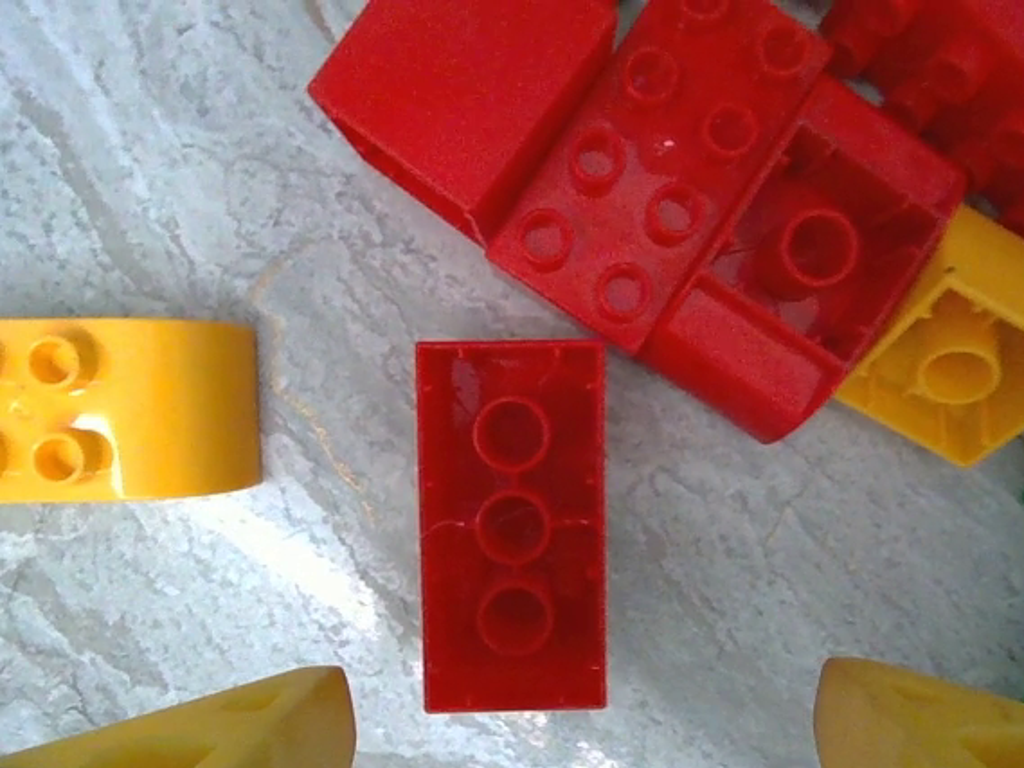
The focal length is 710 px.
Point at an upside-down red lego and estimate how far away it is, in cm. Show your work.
Pixel: (513, 526)
Opposite edges: (509, 340), (514, 709)
Span in pixels = sqrt((514 - 509)^2 + (709 - 340)^2) = 369 px
Real span: about 6.3 cm
Distance = focal length * real span / span in pixels = 710 * 6.3 / 369 = 12.1 cm
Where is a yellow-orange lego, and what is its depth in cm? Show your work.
Pixel: (126, 410)
Opposite edges: (131, 319), (131, 500)
Span in pixels = 500 - 319 = 181 px
Real span: about 3.1 cm
Distance = focal length * real span / span in pixels = 710 * 3.1 / 181 = 12.2 cm
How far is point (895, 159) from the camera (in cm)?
12.1
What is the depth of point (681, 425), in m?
0.14
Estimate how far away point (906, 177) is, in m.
0.12
